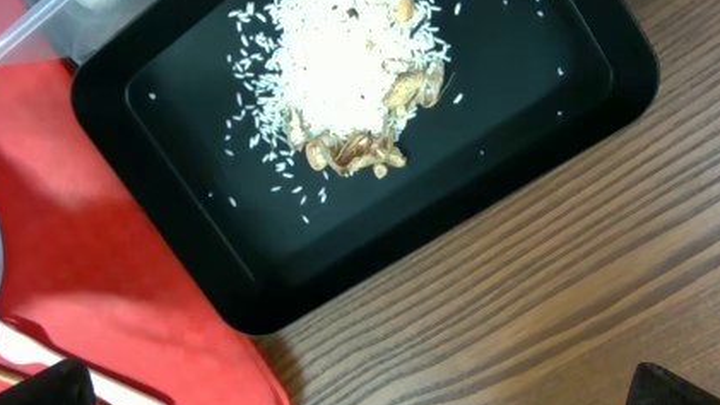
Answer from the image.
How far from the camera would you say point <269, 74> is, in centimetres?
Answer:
32.3
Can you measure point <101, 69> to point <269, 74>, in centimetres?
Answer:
9.5
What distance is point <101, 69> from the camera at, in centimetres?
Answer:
31.3
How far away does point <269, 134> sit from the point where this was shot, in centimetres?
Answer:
33.3
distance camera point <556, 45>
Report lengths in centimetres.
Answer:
29.7
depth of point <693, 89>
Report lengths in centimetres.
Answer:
29.4
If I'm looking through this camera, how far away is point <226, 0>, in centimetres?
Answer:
31.6
